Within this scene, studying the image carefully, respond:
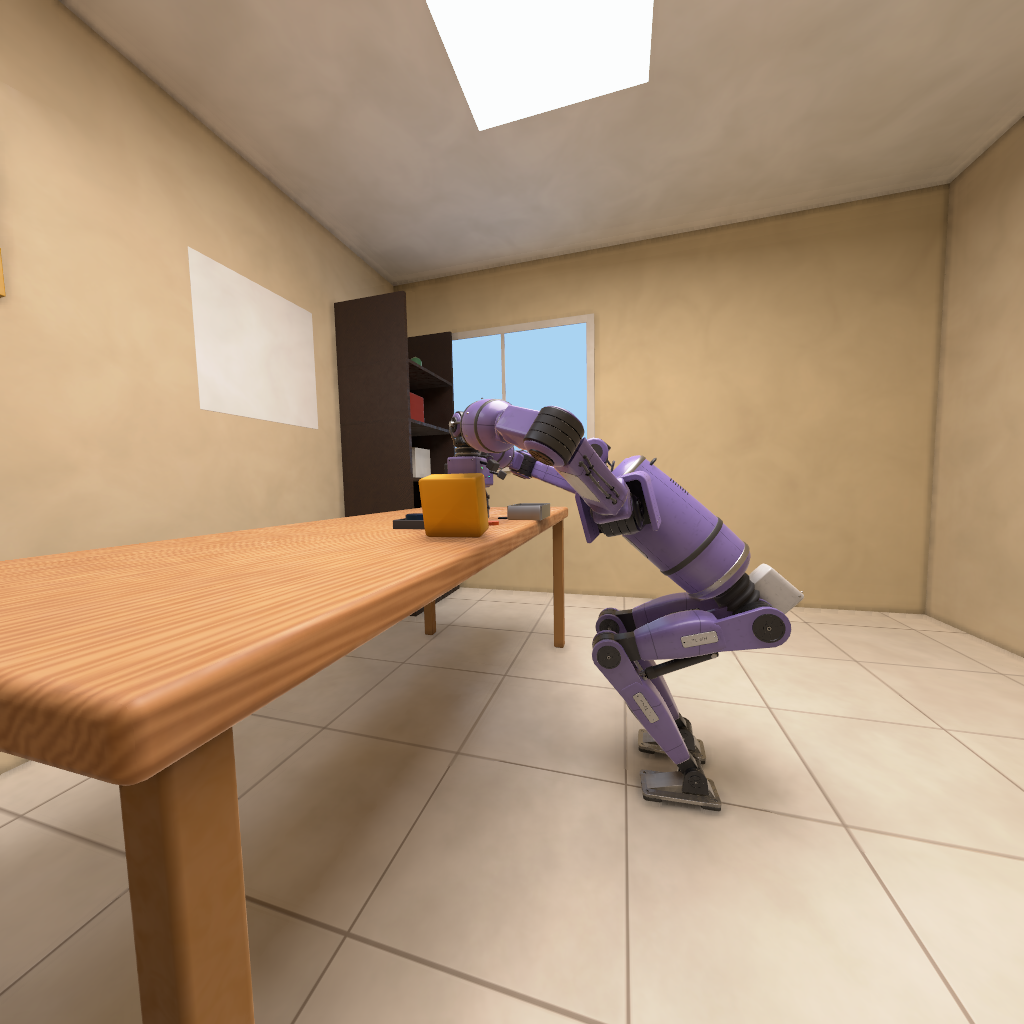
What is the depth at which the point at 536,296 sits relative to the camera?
10.087ft

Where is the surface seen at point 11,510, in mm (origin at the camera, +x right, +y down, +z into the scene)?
(-1662, -5, 1281)

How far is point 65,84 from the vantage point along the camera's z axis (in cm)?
140.5

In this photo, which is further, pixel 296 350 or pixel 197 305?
pixel 296 350

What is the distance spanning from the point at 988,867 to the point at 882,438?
8.118 ft

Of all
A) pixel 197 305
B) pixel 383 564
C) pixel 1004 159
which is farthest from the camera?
pixel 1004 159

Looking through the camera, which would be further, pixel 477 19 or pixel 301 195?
pixel 301 195

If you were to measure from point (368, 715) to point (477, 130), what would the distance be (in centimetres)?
278.0

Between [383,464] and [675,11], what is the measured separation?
2.495 metres

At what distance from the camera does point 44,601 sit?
18.37 inches

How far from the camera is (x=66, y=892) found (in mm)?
882

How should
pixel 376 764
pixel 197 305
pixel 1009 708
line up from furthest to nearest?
1. pixel 197 305
2. pixel 1009 708
3. pixel 376 764

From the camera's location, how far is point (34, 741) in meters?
0.258

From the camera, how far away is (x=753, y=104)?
1.826 meters

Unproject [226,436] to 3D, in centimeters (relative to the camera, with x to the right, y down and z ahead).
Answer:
(-146.2, -38.7, 197.5)

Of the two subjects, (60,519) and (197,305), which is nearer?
(60,519)

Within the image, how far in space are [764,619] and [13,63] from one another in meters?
2.929

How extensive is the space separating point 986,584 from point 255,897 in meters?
3.433

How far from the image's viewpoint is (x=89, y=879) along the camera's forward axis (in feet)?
2.986

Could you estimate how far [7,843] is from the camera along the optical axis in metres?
1.009

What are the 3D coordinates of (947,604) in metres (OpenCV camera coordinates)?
(2.665, 0.566, 2.359)

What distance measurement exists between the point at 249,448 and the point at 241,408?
0.691 ft

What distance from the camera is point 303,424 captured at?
2.449m
